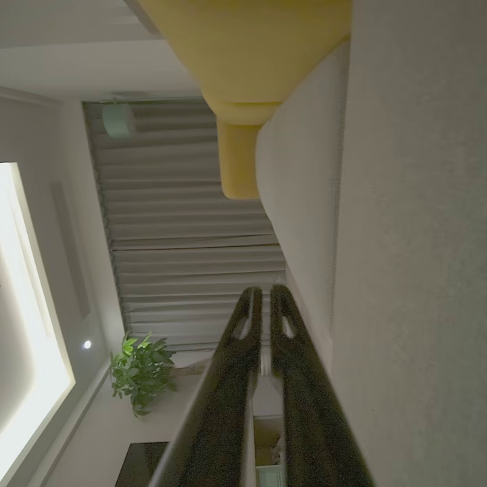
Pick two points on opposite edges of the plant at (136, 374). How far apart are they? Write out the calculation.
Actual size ≈ 74.3 cm
Edges: (113, 394), (166, 349)
Size in the image = sqrt((166 - 113)^2 + (394 - 349)^2) = 70 px
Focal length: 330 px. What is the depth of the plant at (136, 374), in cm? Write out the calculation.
Depth = focal length * actual size / size in the image = 330 * 74.3 / 70 = 350.3 cm
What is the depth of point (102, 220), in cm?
380.9
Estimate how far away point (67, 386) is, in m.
3.24
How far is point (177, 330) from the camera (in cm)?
436.9
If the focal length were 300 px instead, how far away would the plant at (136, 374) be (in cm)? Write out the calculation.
Depth = focal length * actual size / size in the image = 300 * 74.3 / 70 = 318.4 cm
